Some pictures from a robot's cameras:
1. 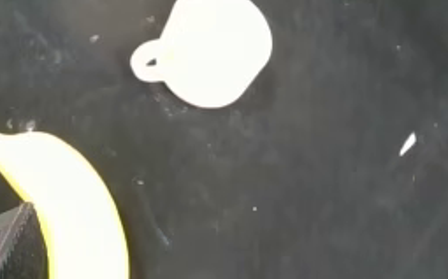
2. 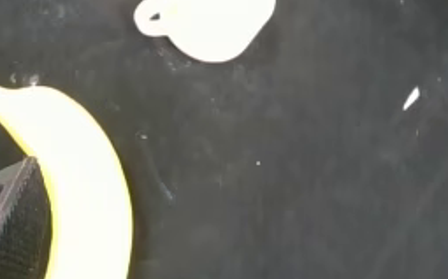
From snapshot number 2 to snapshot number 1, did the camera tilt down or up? up
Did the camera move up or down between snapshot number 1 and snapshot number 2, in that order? down
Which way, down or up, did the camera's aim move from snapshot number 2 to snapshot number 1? up
